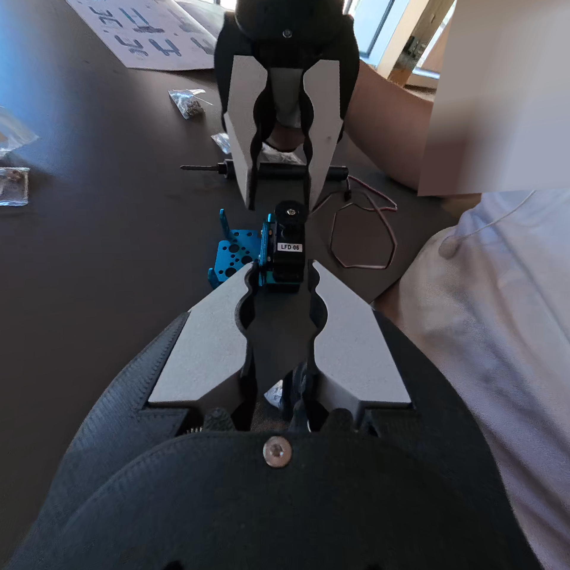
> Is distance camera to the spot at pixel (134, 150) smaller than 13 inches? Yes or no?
yes
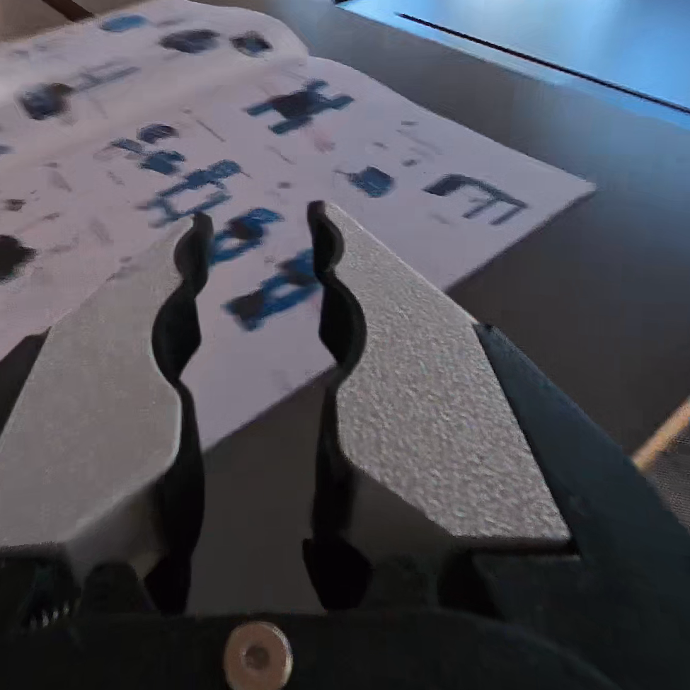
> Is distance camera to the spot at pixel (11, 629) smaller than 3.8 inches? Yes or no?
yes
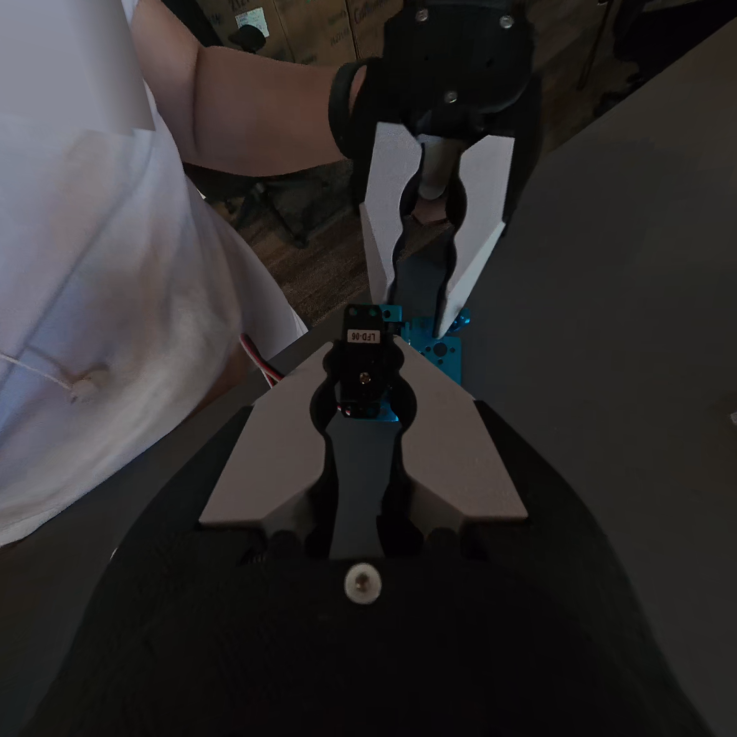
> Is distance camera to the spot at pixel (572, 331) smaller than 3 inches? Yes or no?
no
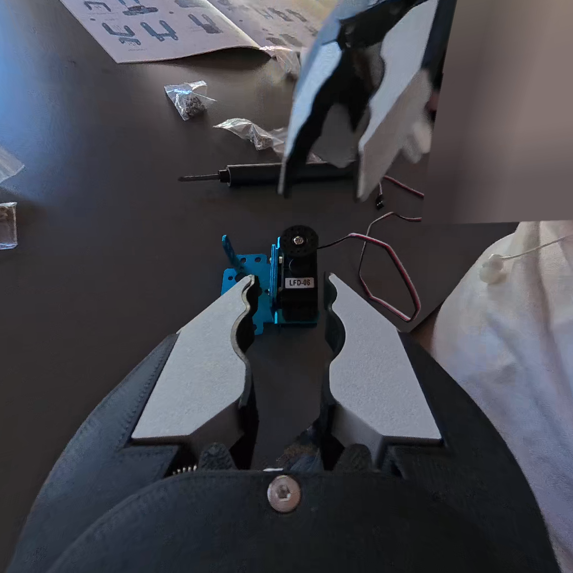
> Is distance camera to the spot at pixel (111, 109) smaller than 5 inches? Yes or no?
no
